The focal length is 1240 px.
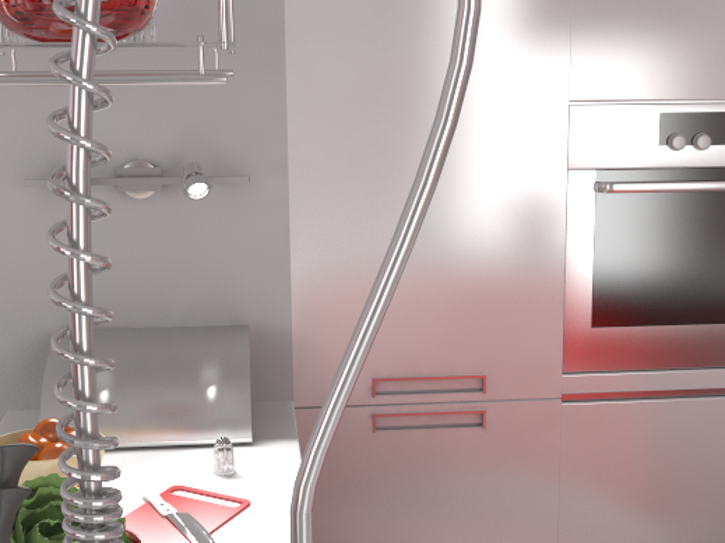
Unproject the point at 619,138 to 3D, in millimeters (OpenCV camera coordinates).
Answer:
(554, -285, 2675)

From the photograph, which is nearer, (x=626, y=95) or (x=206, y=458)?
(x=206, y=458)

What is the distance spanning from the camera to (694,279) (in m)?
2.74

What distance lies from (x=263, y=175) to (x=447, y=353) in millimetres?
559

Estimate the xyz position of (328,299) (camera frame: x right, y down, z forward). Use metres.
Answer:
(-0.07, 0.06, 2.67)

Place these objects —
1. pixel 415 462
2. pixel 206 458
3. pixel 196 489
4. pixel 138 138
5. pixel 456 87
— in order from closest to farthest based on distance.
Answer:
pixel 456 87 → pixel 196 489 → pixel 206 458 → pixel 138 138 → pixel 415 462

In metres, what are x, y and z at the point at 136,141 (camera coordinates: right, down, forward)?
(-0.47, -0.27, 2.58)

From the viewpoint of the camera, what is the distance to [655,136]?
8.80 ft

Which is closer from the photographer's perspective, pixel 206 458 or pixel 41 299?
pixel 206 458

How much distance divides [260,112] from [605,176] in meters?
0.75

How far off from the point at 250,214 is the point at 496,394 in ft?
2.21

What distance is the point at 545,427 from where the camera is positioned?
9.07 ft

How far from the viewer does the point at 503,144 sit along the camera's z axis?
2.65 m

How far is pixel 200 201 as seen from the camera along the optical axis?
2615 mm

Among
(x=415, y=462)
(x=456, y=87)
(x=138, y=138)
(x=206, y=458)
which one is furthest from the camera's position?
(x=415, y=462)

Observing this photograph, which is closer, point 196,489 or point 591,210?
point 196,489

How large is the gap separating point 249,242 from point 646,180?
34.2 inches

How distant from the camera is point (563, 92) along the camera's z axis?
104 inches

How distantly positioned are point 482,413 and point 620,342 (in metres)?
0.35

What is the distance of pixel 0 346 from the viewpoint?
262 cm

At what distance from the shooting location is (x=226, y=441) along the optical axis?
222cm

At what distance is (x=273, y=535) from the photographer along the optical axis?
6.32 feet

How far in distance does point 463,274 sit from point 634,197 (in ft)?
1.35
